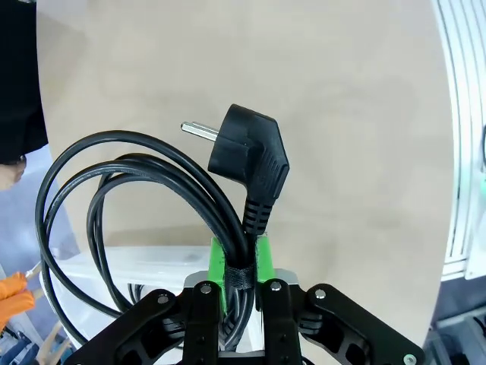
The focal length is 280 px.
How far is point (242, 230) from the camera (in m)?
0.138
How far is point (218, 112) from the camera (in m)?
0.320
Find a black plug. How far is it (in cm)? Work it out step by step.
Location: (248, 156)
Edges: (225, 177), (282, 141)
Apparent size = √((282 - 225)² + (177 - 141)²) = 67 px
True size ≈ 3.2 cm
Depth = focal length × true size / apparent size = 280 × 3.2 / 67 = 13.4 cm
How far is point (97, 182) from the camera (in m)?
0.385
